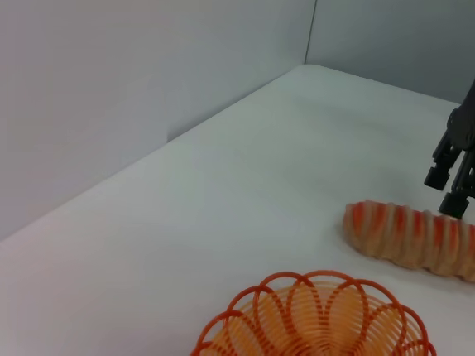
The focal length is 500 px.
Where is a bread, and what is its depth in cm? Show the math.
Location: (424, 239)
Edge pixels: (417, 269), (429, 212)
Apparent size = sqrt((429 - 417)^2 + (269 - 212)^2) = 58 px
True size ≈ 5.2 cm
Distance from the camera = focal length * true size / apparent size = 500 * 5.2 / 58 = 44.8 cm
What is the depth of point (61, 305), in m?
0.37
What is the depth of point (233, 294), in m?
0.39
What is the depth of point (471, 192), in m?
0.44
